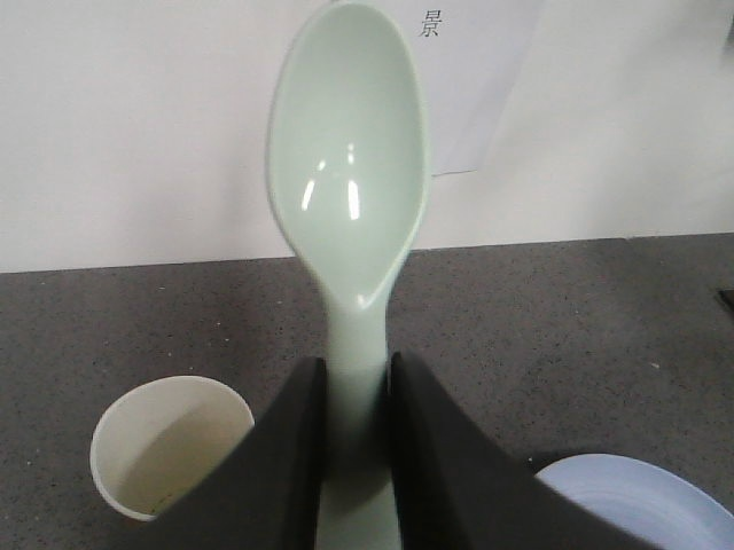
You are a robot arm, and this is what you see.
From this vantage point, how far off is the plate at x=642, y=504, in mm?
The plate at x=642, y=504 sits about 461 mm away.
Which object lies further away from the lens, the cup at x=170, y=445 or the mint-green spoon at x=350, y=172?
The cup, by depth.
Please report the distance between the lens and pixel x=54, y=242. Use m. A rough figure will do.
About 0.56 m.
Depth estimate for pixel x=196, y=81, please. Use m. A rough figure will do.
Roughly 0.49 m.
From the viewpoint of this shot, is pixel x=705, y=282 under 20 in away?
No.
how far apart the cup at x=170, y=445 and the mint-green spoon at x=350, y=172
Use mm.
Straight line: 332 mm.
